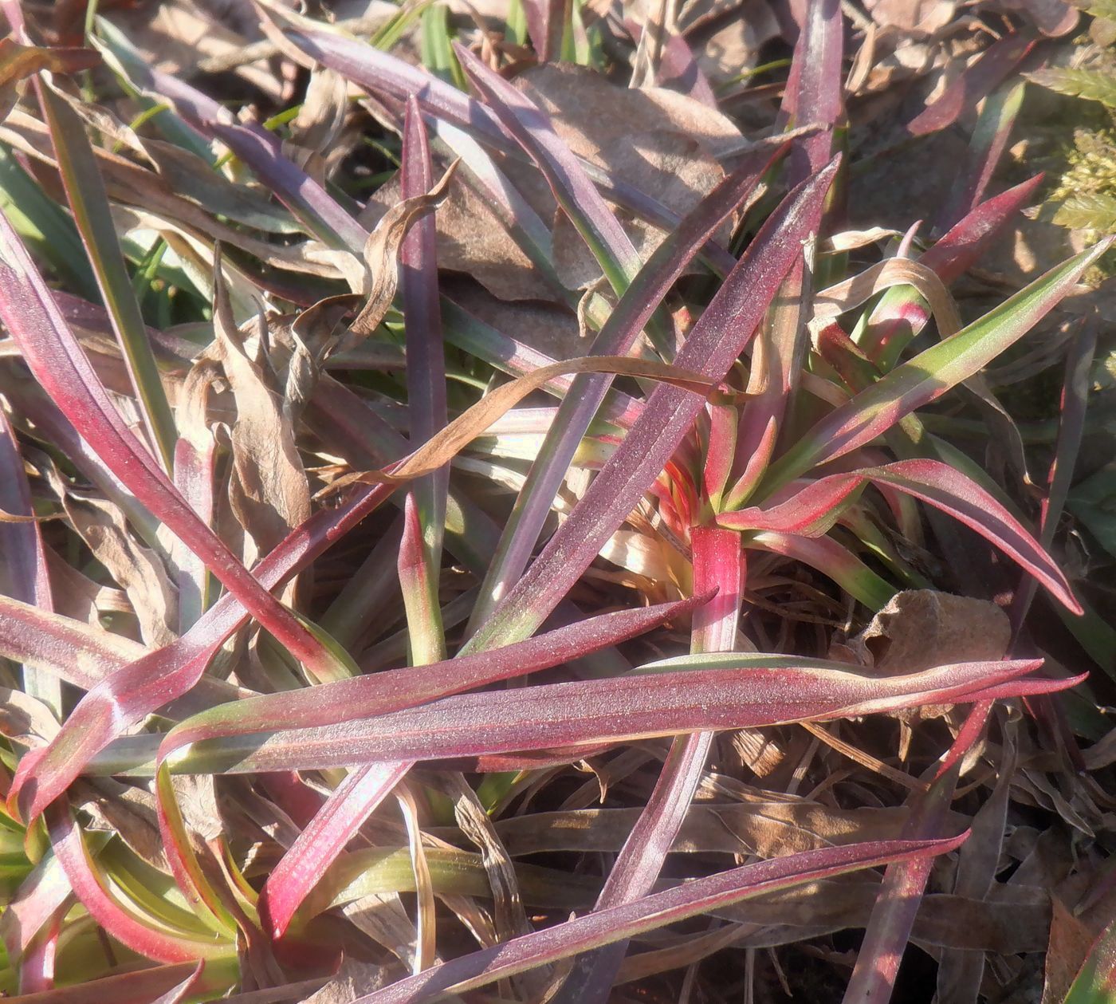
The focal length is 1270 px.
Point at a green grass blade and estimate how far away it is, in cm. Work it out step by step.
Location: (109, 269)
Endpoints: (49, 88), (173, 463)
Size in the image = sqrt((173 - 49)**2 + (463 - 88)**2) = 395 px
Real size ~ 6.1 cm
Depth = focal length * real size / size in the image = 1270 * 6.1 / 395 = 19.6 cm
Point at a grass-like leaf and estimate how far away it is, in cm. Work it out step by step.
Location: (664, 417)
Endpoints: (490, 644), (835, 162)
Size in the image = sqrt((835 - 490)**2 + (644 - 162)**2) = 593 px
Real size ~ 8.2 cm
Depth = focal length * real size / size in the image = 1270 * 8.2 / 593 = 17.6 cm
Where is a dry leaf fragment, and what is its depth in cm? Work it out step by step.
Location: (259, 434)
Endpoints: (219, 255), (277, 543)
Size in the image = sqrt((277 - 219)**2 + (543 - 255)**2) = 294 px
Real size ~ 4.2 cm
Depth = focal length * real size / size in the image = 1270 * 4.2 / 294 = 18.1 cm
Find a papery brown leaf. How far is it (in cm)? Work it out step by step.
Location: (508, 402)
Endpoints: (327, 490), (699, 376)
Size in the image = sqrt((699 - 327)**2 + (490 - 376)**2) = 389 px
Real size ~ 5.2 cm
Depth = focal length * real size / size in the image = 1270 * 5.2 / 389 = 17.0 cm
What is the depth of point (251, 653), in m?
0.18
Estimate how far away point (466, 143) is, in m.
0.22
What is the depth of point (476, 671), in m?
0.16
